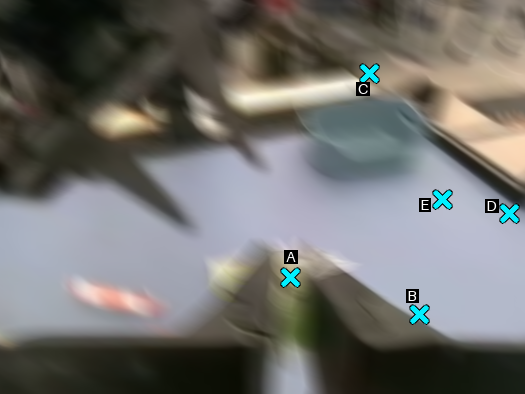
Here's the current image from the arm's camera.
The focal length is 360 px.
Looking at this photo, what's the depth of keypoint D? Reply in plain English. Keypoint D sits 40.7 centimeters from the camera.
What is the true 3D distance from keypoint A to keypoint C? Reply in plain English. The distance separating keypoint A and keypoint C is roughly 331.6 centimeters.
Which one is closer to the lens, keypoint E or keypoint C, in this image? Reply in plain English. Depth-wise, of keypoint E and keypoint C, the nearer is keypoint E.
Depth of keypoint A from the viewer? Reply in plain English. Keypoint A has a depth from the camera of 9.2 centimeters.
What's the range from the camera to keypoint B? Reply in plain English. From the viewpoint of this photo, keypoint B is 30.9 centimeters away.
